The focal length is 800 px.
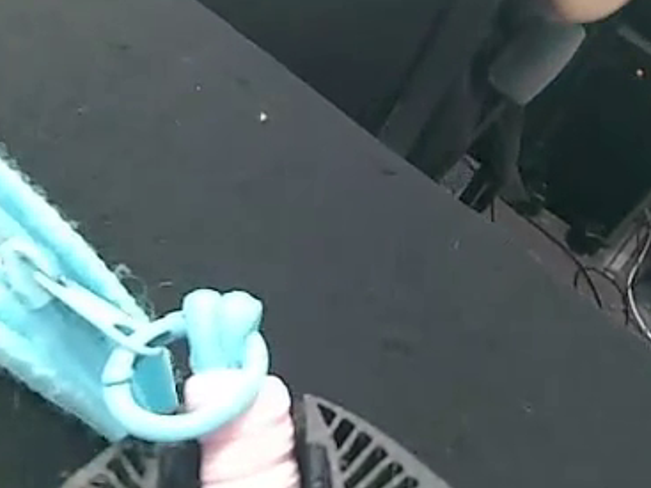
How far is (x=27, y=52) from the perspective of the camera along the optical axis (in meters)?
0.417

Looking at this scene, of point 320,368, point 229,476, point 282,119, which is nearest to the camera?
point 229,476

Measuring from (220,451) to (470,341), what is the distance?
0.286 meters

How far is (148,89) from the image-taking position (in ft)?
1.404

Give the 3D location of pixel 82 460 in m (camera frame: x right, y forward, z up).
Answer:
(-0.091, 0.297, -0.081)

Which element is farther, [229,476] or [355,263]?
[355,263]

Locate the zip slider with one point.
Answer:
[34, 275]

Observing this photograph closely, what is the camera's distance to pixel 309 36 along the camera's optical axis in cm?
73.6

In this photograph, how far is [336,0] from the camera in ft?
2.331

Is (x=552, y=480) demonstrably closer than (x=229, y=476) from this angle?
No

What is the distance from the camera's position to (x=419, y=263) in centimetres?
41.2

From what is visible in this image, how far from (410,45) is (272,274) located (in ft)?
1.326

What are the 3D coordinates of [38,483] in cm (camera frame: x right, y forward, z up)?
(-10.4, 28.6, -8.7)

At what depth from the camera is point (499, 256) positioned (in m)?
0.433

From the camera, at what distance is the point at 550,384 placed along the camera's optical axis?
1.273ft

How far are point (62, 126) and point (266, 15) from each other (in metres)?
0.380

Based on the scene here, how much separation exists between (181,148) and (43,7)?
118 mm

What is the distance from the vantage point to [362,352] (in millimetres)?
365
